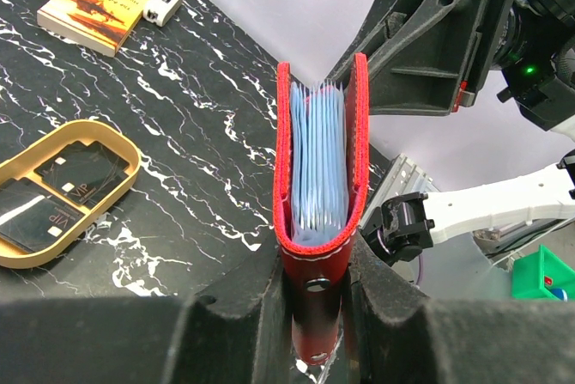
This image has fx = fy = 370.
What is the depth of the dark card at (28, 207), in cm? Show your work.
Physical size ≈ 7.0 cm
Edges: (8, 240), (41, 187)
Size in pixels = sqrt((41 - 8)^2 + (240 - 187)^2) = 62 px
Depth = focal length * physical size / size in pixels = 370 * 7.0 / 62 = 41.8 cm
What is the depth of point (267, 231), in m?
0.56
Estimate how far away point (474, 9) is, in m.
0.20
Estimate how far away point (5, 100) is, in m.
0.47
